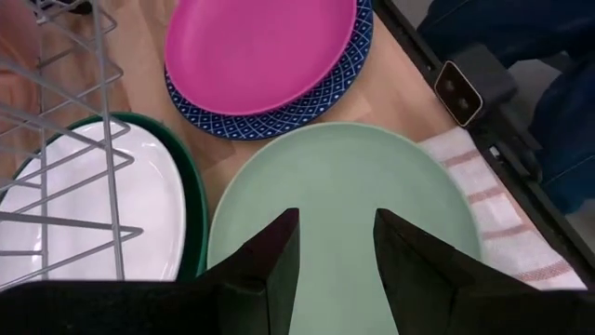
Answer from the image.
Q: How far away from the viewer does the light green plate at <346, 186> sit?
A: Its depth is about 0.249 m.
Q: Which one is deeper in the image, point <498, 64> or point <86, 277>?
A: That's point <86, 277>.
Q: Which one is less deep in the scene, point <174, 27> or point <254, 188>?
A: That would be point <254, 188>.
